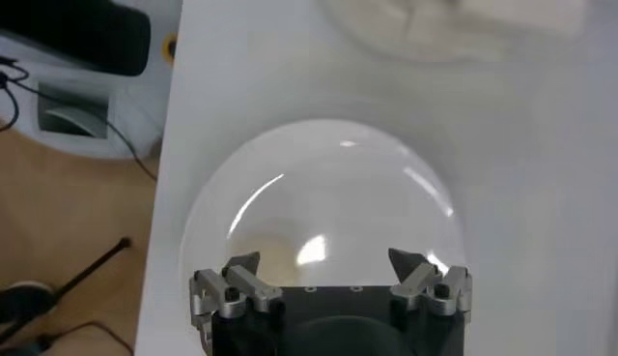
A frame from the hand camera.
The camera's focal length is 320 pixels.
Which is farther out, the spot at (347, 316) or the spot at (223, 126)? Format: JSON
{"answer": "spot at (223, 126)"}
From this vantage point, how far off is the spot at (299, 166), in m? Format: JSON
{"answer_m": 0.354}
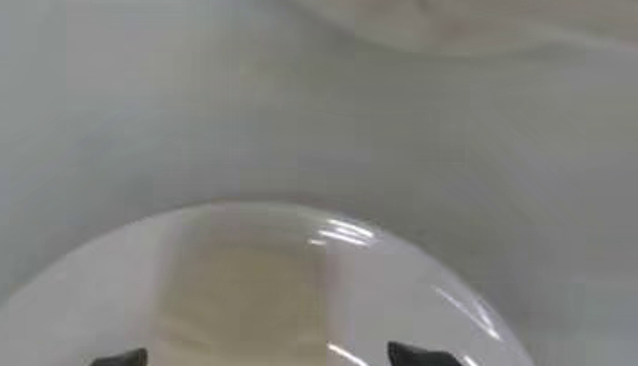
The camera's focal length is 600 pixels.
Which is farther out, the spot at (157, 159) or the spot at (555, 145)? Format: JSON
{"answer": "spot at (555, 145)"}
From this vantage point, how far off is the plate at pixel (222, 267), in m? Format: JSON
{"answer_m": 0.271}
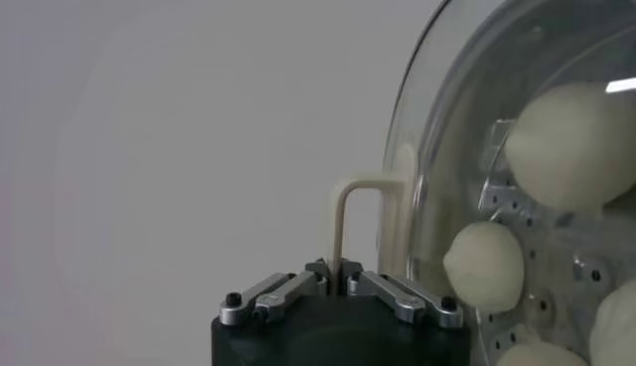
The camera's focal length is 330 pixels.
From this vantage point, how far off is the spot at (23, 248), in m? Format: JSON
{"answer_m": 0.545}
